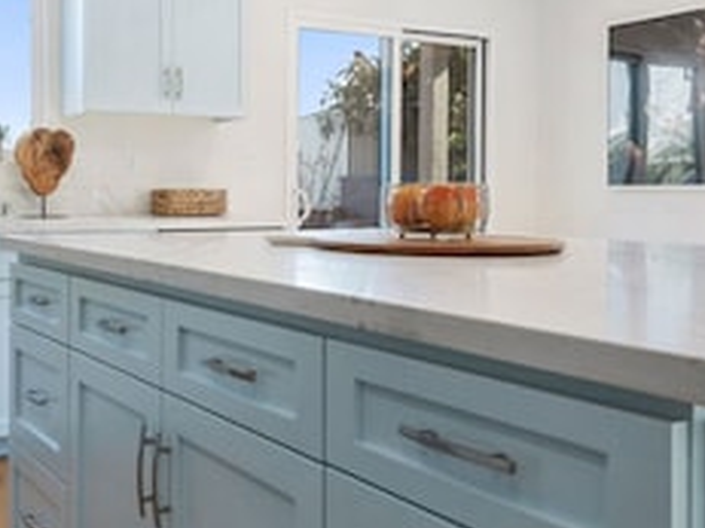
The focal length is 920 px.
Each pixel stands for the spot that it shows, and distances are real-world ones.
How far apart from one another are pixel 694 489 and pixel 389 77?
4932 mm

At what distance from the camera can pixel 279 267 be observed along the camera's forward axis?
140cm

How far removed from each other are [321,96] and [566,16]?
5.82 feet

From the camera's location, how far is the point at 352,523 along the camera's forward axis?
3.69 ft

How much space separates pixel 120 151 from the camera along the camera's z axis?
4425 millimetres

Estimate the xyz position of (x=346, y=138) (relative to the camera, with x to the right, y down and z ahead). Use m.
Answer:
(-0.06, -0.74, 5.43)

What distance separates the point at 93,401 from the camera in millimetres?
1782

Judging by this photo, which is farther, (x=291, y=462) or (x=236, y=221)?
(x=236, y=221)

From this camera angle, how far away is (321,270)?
136 centimetres

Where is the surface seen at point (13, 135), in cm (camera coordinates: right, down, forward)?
(-159, -60, 409)

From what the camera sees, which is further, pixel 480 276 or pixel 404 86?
pixel 404 86

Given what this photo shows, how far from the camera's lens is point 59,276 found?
1923 mm

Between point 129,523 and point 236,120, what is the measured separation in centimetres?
339

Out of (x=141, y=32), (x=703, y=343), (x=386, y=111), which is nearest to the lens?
(x=703, y=343)

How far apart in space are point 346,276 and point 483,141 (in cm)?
483

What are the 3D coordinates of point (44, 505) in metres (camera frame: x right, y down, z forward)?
(-0.71, 0.55, 2.07)

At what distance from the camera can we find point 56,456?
1.97 meters

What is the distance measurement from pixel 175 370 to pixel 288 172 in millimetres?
3663

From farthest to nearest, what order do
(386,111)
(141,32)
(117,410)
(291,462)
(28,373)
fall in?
(386,111)
(141,32)
(28,373)
(117,410)
(291,462)

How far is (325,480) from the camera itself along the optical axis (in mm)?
1169

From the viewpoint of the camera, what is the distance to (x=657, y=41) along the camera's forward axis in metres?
5.51

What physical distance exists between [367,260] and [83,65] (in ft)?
9.24

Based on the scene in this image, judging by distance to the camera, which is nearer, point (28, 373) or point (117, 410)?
point (117, 410)
